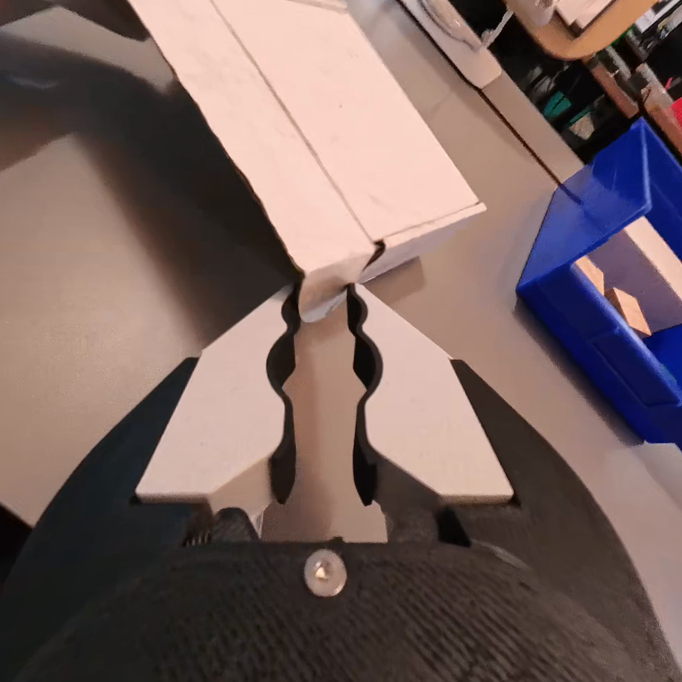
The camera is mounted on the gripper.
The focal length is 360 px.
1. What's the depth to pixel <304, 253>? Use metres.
0.120 m.
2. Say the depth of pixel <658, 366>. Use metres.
0.283 m.
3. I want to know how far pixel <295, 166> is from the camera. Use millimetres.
135 mm.
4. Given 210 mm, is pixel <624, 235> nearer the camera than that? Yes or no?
No.
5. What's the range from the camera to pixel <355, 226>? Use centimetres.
14.1 cm.
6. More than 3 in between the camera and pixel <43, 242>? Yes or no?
Yes.
